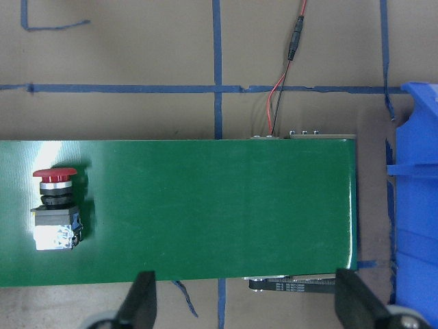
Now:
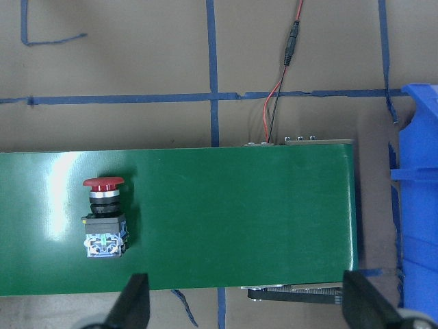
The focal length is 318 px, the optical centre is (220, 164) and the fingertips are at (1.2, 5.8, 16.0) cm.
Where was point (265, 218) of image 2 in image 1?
[266, 210]
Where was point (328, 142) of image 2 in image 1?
[332, 136]
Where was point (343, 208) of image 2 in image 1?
[343, 201]
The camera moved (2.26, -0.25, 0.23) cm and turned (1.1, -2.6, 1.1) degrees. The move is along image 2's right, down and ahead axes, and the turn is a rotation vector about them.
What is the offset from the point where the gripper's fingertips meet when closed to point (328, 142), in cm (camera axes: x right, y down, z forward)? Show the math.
In image 1: (332, 136)
Lens distortion: small
Without the rotation = (332, 136) rotated by (-1.1, 2.6, -1.1) degrees = (348, 139)
Shift in x = 348 - 328 = 20 px
Pixels from centre = 348 - 220 = 128 px
Depth = (focal length * move right - pixels from centre * move ahead) / shift = (318 * 2.26 - 128 * 0.23) / 20 = (718.68 - 29.44) / 20 = 689.24 / 20 = 34.5 cm
Right of the camera = (x - centre x) * depth / focal length = (328 - 220) * 34.5 / 318 = 11.7 cm
Down from the camera = (y - centre y) * depth / focal length = (142 - 164) * 34.5 / 318 = -2.4 cm
From the fingertips = (right, down, depth) - fingertips = (11.7, -2.4, 34.5) - (1.2, 5.8, 16.0) = (10.5, -8.2, 18.5) cm
If I closed now, would that point be between the fingertips? no
